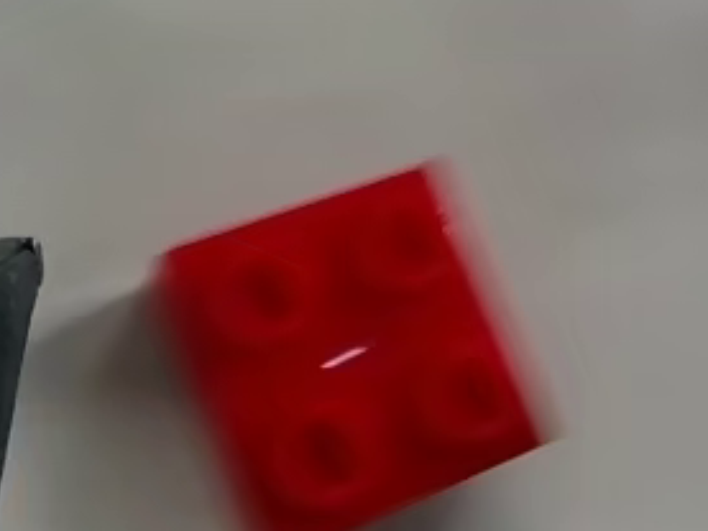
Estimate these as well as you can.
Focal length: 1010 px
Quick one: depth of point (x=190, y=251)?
10.4 centimetres
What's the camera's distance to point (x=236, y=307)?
10.4 centimetres
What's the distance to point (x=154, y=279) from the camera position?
11.5 centimetres
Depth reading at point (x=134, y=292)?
11.4 centimetres
